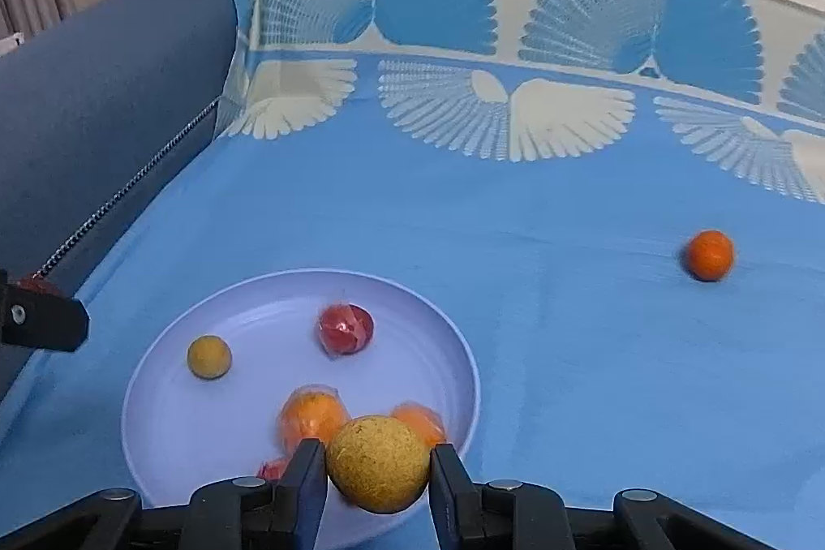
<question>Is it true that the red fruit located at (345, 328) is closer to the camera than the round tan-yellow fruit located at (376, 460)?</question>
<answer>No.</answer>
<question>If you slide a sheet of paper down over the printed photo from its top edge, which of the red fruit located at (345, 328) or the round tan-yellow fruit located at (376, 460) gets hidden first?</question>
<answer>The red fruit.</answer>
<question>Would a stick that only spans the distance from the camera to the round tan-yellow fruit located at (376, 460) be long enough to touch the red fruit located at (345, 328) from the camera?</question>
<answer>No.</answer>
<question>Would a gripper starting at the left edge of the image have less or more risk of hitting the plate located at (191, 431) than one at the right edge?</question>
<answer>More.</answer>
